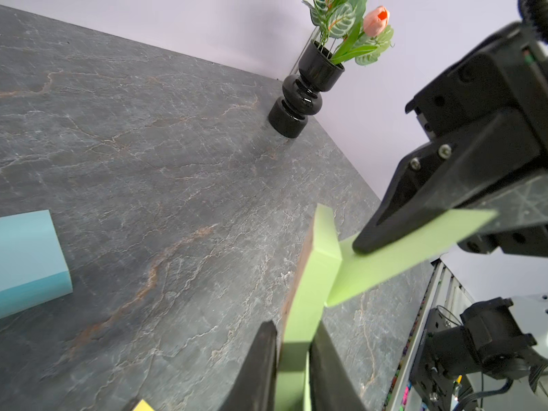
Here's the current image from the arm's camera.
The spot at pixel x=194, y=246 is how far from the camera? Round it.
About 11 in

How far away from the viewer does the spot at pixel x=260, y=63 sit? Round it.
About 27 in

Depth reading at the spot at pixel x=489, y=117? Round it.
About 3 in

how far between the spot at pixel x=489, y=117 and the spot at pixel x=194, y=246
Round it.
About 11 in

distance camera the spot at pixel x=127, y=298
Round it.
About 9 in

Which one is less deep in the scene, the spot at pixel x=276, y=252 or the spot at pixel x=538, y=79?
The spot at pixel x=538, y=79

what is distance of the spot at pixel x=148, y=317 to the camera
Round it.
About 9 in

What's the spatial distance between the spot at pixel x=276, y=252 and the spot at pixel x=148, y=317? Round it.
About 7 in

